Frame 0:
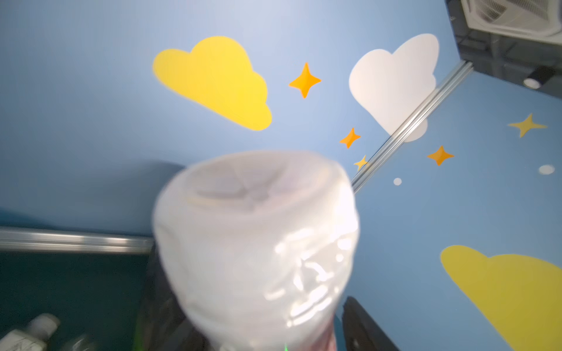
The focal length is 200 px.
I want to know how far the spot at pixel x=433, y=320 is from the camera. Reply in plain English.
Its depth is about 22.3 inches.
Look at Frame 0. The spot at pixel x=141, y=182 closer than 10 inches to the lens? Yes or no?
no
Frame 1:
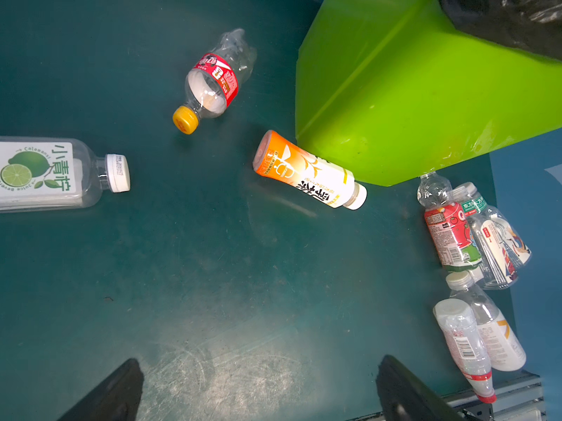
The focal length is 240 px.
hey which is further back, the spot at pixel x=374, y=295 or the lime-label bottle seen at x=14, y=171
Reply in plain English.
That's the spot at pixel x=374, y=295.
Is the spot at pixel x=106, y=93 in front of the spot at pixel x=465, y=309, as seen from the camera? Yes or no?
yes
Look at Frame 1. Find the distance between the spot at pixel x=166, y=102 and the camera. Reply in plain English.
That's 12.9 inches.
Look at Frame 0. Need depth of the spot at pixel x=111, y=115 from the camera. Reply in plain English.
14.1 inches from the camera.
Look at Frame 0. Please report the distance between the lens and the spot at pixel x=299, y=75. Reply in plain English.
17.0 inches.
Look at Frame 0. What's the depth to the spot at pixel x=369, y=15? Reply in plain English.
That's 16.1 inches.
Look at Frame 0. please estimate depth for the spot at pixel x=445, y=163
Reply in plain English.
About 24.0 inches from the camera.
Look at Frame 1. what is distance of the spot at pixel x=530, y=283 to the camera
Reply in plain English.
Maybe 24.1 inches.
